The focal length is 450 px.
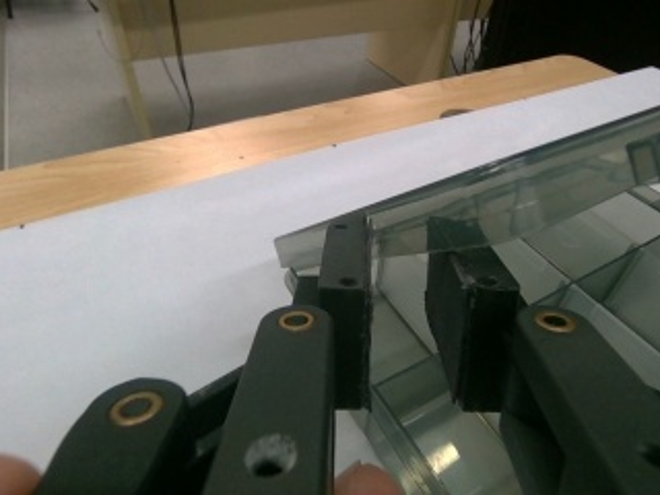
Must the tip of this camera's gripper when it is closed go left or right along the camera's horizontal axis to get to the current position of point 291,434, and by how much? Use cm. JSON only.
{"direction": "left", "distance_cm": 2.0}

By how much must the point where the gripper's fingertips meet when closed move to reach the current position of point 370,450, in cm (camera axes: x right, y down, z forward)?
(0.0, 7.6, 5.9)

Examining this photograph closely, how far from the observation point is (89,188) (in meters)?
0.32

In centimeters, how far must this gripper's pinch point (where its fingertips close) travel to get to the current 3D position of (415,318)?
10.5

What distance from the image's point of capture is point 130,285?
229 millimetres

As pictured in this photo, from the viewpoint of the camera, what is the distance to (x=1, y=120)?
5.742 ft

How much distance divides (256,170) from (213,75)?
6.508ft

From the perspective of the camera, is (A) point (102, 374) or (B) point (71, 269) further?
(B) point (71, 269)

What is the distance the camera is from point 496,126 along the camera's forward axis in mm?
365

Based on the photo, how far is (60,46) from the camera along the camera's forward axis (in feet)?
7.49

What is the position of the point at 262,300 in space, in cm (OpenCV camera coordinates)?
(-3.3, 2.6, 22.4)

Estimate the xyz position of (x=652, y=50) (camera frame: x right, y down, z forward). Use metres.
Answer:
(0.696, -0.425, 0.923)

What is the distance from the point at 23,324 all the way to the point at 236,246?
0.10 m

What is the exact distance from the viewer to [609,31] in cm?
99.9

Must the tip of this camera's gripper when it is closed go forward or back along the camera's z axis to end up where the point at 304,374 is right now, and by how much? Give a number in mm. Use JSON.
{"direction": "back", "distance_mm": 51}

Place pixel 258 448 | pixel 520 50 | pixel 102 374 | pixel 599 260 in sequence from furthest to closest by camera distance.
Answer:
pixel 520 50, pixel 599 260, pixel 102 374, pixel 258 448

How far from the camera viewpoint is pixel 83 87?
6.432 feet

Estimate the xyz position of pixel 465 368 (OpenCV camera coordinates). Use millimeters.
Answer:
(25, 22, 81)

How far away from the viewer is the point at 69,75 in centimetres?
204.5

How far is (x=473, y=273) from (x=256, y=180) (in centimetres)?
23.4

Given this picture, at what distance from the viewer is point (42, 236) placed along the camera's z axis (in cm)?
25.5

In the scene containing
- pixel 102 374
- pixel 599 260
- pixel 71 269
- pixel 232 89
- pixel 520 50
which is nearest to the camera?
pixel 102 374

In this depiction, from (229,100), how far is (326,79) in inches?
18.38

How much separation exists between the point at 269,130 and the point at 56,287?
0.712 ft

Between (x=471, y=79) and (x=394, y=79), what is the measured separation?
5.661 feet

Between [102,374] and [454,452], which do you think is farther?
[102,374]

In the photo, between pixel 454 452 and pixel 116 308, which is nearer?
pixel 454 452
